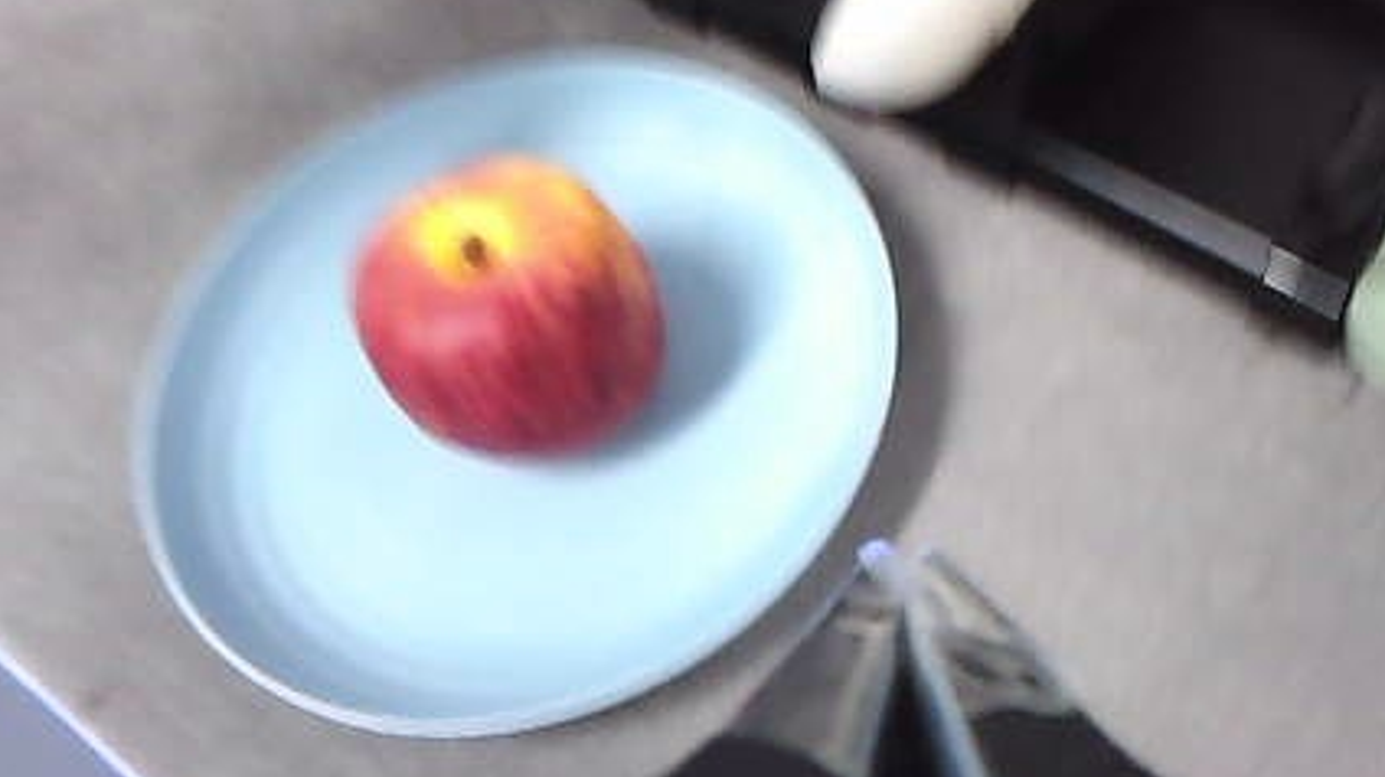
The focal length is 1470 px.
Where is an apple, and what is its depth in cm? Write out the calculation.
Position in the image: (504, 301)
Edge pixels: (419, 193), (603, 439)
Apparent span = sqrt((603 - 419)^2 + (439 - 193)^2) = 307 px
Real span ≈ 7.5 cm
Distance from the camera = focal length * real span / apparent span = 1470 * 7.5 / 307 = 35.9 cm
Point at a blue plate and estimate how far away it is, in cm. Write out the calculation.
Position in the image: (409, 582)
Edge pixels: (163, 576), (873, 221)
Apparent span = sqrt((873 - 163)^2 + (576 - 221)^2) = 794 px
Real span ≈ 19.7 cm
Distance from the camera = focal length * real span / apparent span = 1470 * 19.7 / 794 = 36.5 cm
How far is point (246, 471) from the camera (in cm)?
39.1
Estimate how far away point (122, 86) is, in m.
0.480
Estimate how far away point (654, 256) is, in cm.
42.8
